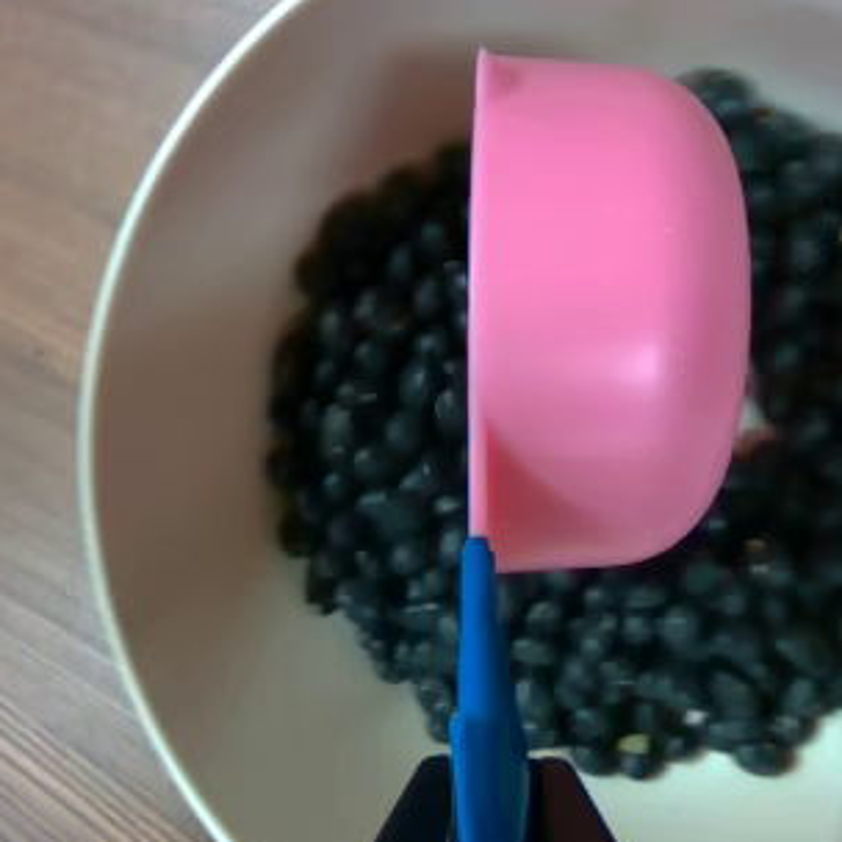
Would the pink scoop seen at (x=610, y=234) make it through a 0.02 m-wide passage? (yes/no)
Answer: No
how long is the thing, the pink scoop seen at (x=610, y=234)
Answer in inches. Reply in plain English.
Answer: The longest measurement of the pink scoop seen at (x=610, y=234) is around 2.7 in.
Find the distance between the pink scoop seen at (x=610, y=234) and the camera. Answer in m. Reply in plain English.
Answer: From the viewpoint of this photo, the pink scoop seen at (x=610, y=234) is 0.113 m away.
